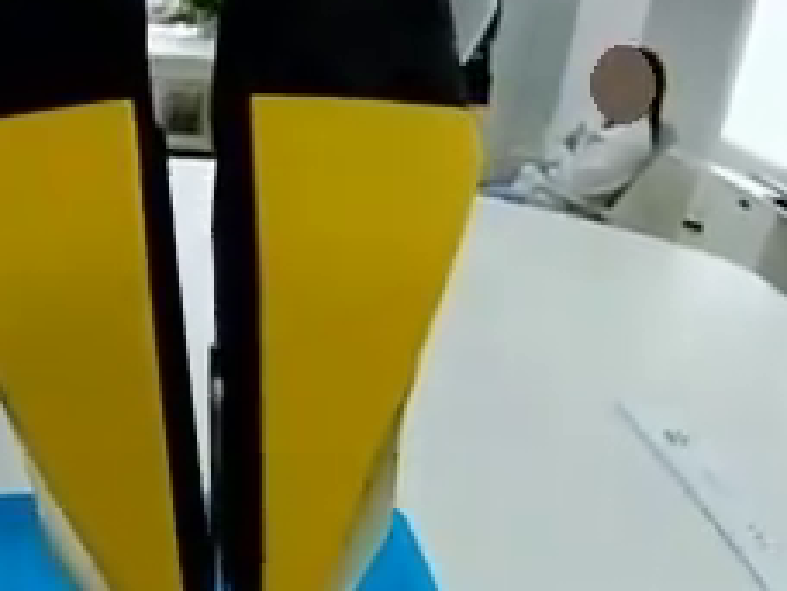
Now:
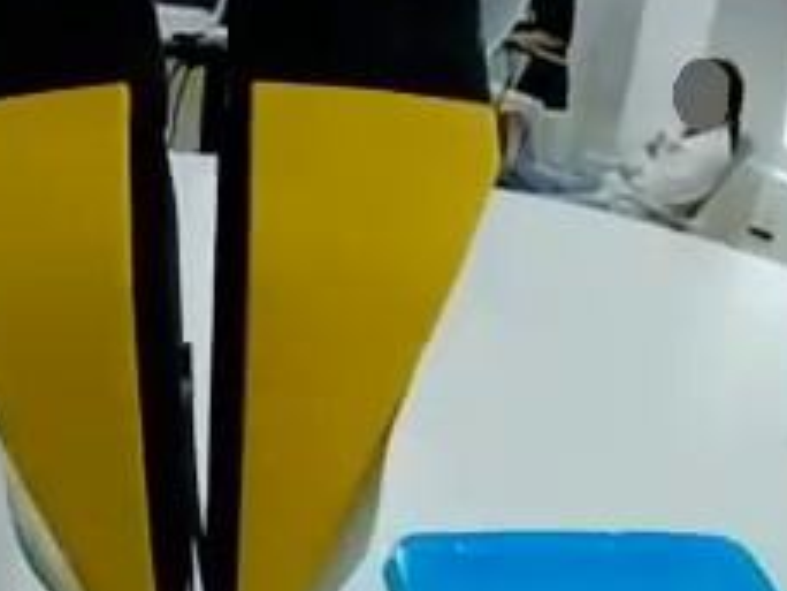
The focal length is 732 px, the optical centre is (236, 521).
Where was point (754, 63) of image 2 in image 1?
[680, 54]
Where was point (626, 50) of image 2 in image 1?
[559, 46]
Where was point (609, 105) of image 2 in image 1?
[539, 101]
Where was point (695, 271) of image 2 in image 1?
[558, 248]
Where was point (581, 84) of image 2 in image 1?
[507, 80]
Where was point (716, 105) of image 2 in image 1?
[637, 96]
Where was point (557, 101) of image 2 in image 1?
[477, 96]
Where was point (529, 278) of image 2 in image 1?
hidden
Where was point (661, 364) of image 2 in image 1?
[468, 336]
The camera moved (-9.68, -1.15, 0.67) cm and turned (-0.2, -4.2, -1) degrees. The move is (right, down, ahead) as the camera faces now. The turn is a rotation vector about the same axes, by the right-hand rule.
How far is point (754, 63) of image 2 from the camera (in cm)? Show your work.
Match in image 1: (680, 54)
Lens distortion: too large to triangulate
Depth by eye ≈ 272.8 cm
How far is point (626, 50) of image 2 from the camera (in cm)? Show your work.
Match in image 1: (559, 46)
Lens distortion: too large to triangulate
Depth by eye ≈ 322.8 cm
